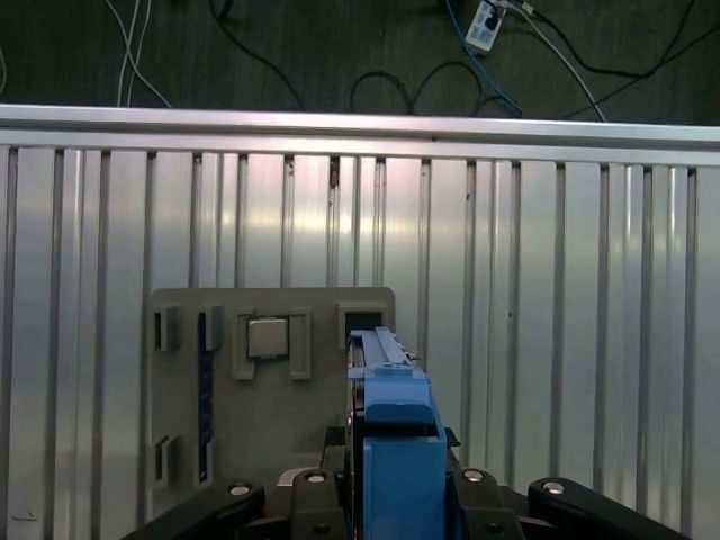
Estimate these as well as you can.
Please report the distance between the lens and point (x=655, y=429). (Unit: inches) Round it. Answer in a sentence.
Point (x=655, y=429) appears at a camera distance of 15 in.
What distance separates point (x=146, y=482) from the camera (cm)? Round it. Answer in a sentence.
Relative to the camera, point (x=146, y=482) sits at a depth of 38 cm.
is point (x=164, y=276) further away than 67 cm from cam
Nope.
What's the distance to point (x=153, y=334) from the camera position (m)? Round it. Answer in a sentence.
The camera sees point (x=153, y=334) at a depth of 0.36 m.
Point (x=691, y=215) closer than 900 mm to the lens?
Yep.
